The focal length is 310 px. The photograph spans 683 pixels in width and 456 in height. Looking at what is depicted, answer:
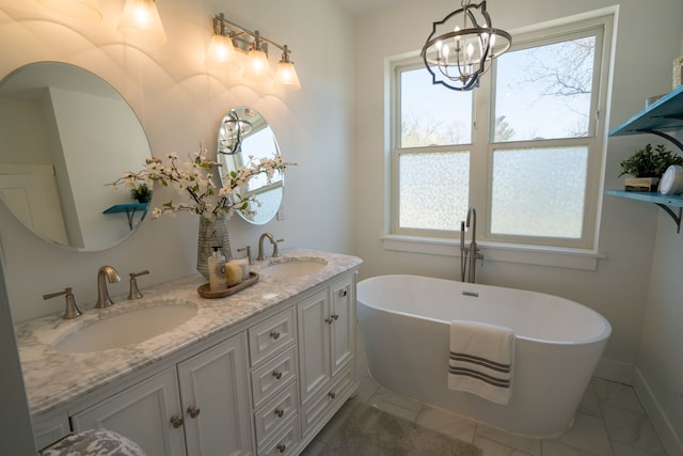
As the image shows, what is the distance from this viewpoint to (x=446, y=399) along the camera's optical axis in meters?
1.94

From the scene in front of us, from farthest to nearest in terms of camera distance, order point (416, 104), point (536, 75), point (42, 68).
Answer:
point (416, 104) > point (536, 75) > point (42, 68)

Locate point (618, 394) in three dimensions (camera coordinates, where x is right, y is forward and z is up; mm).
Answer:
(1837, 2072, -1105)

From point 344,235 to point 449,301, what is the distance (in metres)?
1.08

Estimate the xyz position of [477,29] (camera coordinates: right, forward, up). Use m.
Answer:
(0.50, 1.15, 0.73)

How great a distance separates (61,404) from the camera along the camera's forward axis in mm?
727

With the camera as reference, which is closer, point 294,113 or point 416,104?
point 294,113

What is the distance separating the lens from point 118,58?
1.29 meters

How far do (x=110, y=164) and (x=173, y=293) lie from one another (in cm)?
60

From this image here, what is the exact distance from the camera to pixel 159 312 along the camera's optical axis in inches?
51.3

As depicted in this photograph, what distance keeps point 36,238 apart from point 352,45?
272cm

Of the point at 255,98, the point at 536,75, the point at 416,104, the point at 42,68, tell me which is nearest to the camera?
the point at 42,68

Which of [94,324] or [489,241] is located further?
[489,241]

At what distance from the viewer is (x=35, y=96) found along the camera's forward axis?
1099 millimetres

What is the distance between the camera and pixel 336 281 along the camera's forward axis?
1.77 meters

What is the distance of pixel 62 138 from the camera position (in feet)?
3.83

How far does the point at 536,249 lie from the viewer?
238 centimetres

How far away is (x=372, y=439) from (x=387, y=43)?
298cm

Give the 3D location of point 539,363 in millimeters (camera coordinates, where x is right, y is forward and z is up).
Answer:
(1040, 1641, -712)

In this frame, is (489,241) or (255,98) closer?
(255,98)

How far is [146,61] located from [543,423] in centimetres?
270

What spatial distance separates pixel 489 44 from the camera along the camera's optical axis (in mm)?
1199

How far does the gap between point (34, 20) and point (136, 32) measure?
0.32 metres
